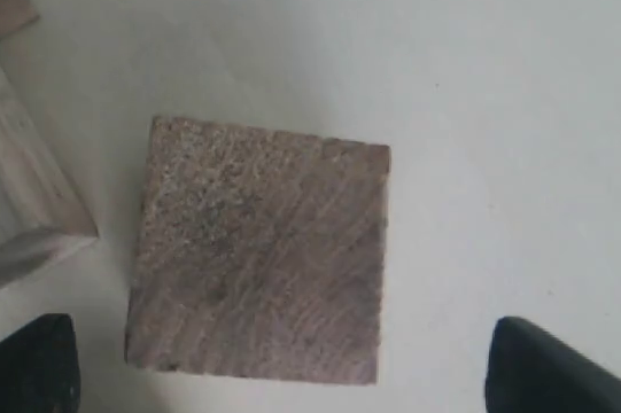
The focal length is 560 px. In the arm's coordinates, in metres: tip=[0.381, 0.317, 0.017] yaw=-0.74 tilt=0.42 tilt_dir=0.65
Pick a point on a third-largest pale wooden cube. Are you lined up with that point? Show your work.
Third-largest pale wooden cube: pixel (262, 249)
Going straight down, the gripper lands at: (279, 349)
Error right in the picture: about -0.005 m
Error up in the picture: about 0.021 m
Picture right, in the arm's axes = (cos(yaw), sin(yaw)) = (cos(-0.74), sin(-0.74)) = (0.738, -0.674)
Picture up, in the arm's axes = (-sin(yaw), cos(yaw)) = (0.674, 0.738)
Move = error right * picture right + error up * picture up = -0.005 * (0.738, -0.674) + 0.021 * (0.674, 0.738) = (0.010, 0.019) m
Goal = tip + move = (0.381, 0.317) + (0.010, 0.019) = (0.391, 0.336) m
Length of the move = sqrt(0.010^2 + 0.019^2) = 0.021 m
Lined up (within 0.02 m)? 0.021 >= 0.02, so no
